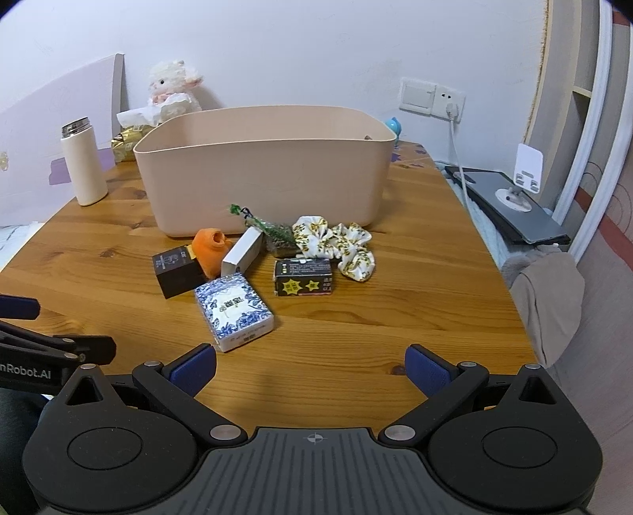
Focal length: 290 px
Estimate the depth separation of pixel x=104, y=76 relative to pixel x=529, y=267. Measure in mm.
~97 mm
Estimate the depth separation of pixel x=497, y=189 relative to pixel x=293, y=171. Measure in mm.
~324 mm
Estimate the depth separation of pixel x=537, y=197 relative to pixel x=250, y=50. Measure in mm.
~133 mm
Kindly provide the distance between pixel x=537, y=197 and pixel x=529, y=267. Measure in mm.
~455 mm
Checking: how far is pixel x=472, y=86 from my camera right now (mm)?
~565 mm
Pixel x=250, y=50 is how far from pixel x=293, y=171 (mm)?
~561 mm
